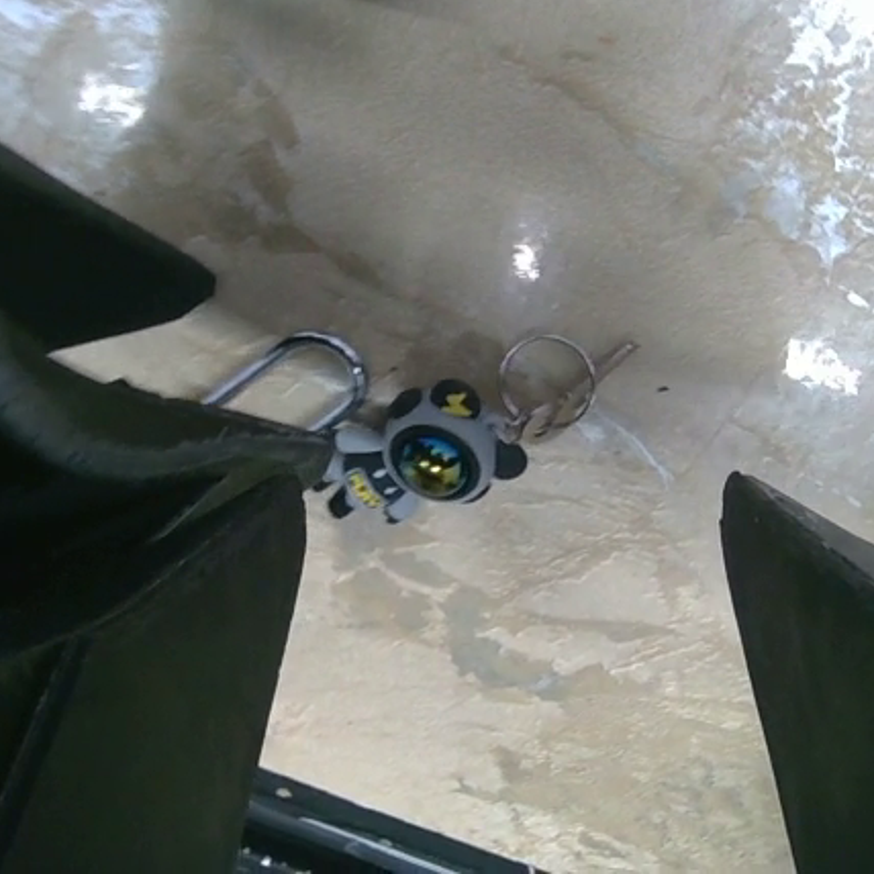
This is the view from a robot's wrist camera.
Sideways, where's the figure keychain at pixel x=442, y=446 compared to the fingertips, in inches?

Left 0.6 in.

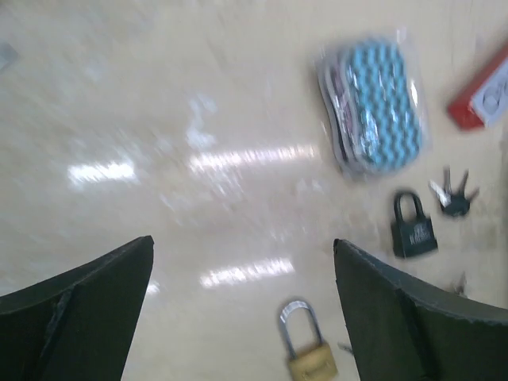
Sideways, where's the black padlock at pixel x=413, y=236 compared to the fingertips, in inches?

Right 8.3 in.

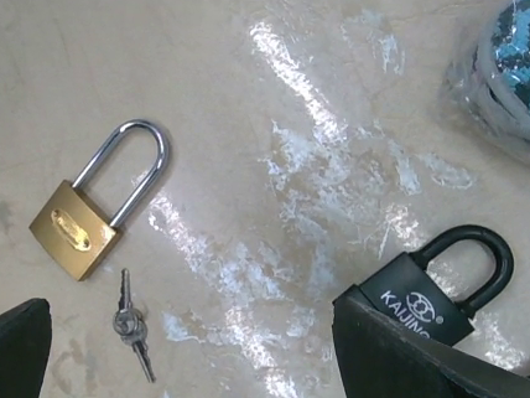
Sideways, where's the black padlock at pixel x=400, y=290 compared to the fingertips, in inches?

Right 4.3 in.

